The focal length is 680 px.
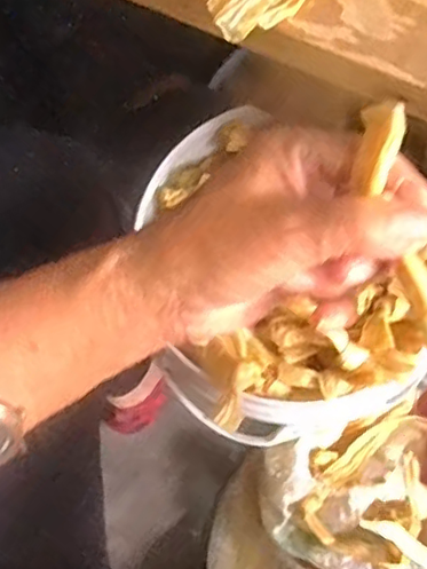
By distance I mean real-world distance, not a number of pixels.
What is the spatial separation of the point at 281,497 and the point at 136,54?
46.5 cm

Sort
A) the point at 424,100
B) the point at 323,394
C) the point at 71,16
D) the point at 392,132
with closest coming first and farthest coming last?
1. the point at 392,132
2. the point at 424,100
3. the point at 323,394
4. the point at 71,16

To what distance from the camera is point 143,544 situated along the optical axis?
72.4 centimetres

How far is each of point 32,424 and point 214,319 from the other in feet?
0.316

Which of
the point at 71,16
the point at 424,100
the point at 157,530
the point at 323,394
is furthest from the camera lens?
the point at 157,530

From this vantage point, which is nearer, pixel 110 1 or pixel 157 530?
pixel 110 1

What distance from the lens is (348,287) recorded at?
0.875 feet

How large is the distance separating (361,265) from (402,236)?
2.0 centimetres

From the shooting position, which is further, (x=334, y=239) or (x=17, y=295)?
(x=17, y=295)

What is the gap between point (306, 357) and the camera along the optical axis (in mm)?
520

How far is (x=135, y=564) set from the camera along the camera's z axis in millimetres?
715

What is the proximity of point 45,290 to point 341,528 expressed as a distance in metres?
0.493

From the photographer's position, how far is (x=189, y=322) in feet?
0.897

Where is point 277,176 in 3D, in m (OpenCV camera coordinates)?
(0.025, -0.042, 0.263)

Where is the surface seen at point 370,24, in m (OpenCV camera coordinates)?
(0.085, -0.140, 0.358)

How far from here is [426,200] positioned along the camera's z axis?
25.8 centimetres

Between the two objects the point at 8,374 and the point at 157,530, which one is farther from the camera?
the point at 157,530

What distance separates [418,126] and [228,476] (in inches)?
16.05

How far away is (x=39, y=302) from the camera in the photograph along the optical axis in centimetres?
26.6

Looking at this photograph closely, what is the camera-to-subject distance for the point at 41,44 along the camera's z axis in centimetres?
66.0

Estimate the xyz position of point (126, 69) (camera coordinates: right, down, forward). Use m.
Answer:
(-0.091, -0.226, 0.702)

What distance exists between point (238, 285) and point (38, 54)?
1.647ft

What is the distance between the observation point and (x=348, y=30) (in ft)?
1.171
